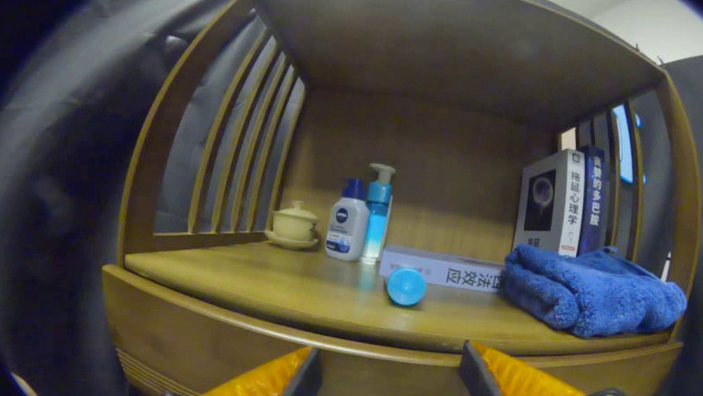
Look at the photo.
Tell me the distance between the camera and the small blue ball at (406, 286). Answer in cm. A rough figure will do. Reply in plain English.
About 21 cm from the camera.
Compare the depth of the long box at (445, 266) and the countertop at (301, 289). Which is farther? Reply in plain English.
The farther one is the long box.
Estimate the true distance between the long box at (445, 266) and the blue towel at (588, 292). Answer in cm. A rough figure will do. Reply in plain English.
I get 19 cm.
Which has the lower depth value, the blue towel at (588, 292) or the lidded cup at (293, 224)? Reply in plain English.
The blue towel sits closer.
distance camera point (619, 177)
Answer in cm. A rough figure will do. Reply in plain English.
About 28 cm from the camera.
If you measured from the camera, would point (516, 192) or point (314, 332) be closer? Reply in plain English.
I'd say point (314, 332).
distance from camera to point (545, 332), in cm? A rough figure will do. Reply in plain English.
About 15 cm.
how far apart the small blue ball at (406, 286) and the lidded cup at (293, 224)
Answer in cm. A rough figure will do. Reply in plain English.
About 26 cm.
